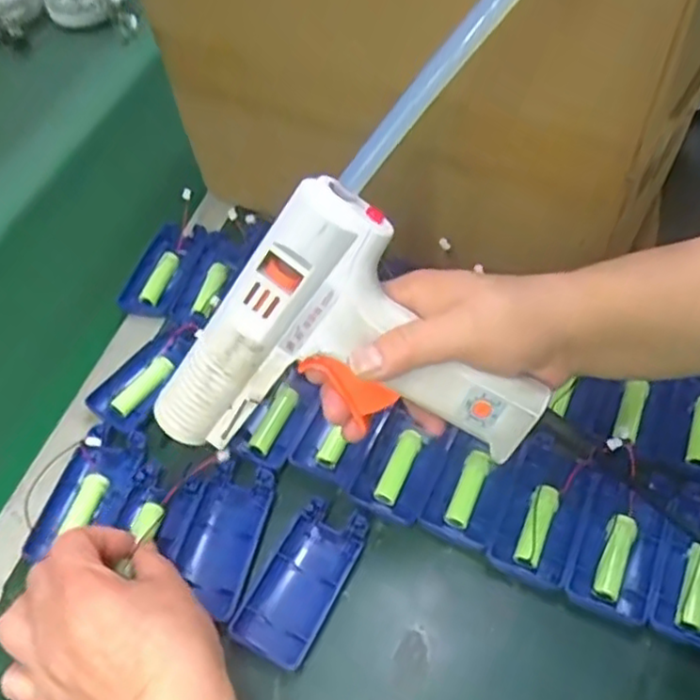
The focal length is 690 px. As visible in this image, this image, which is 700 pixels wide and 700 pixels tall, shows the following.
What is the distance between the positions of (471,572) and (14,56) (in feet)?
2.667

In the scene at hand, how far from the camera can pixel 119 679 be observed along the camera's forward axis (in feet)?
1.036

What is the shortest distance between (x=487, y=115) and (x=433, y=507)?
9.30 inches

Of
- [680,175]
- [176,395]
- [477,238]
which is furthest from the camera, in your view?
[680,175]

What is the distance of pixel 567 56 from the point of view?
0.340m

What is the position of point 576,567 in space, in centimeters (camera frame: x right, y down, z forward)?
(13.0, 12.5, 39.7)

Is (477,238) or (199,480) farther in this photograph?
(477,238)

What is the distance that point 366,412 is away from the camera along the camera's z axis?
0.375 m

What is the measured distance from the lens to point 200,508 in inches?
17.18

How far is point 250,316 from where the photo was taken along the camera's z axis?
0.353 meters

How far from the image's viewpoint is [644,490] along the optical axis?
417 millimetres

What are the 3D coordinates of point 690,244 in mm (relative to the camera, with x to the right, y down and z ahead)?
(169, -52, 343)

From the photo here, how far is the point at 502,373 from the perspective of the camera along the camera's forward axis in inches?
13.26

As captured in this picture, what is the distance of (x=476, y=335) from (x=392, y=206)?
20.9 centimetres

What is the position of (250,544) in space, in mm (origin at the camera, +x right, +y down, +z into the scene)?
(-60, 118, 420)

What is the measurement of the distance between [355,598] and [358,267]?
0.199 m

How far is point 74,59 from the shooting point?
825 millimetres

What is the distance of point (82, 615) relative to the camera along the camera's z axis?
32.7 cm

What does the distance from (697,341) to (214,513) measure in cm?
29.7

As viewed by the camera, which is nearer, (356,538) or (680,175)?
(356,538)

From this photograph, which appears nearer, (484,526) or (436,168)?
(484,526)

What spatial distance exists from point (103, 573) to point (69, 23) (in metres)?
0.759

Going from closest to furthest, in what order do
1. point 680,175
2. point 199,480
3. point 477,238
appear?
point 199,480 < point 477,238 < point 680,175
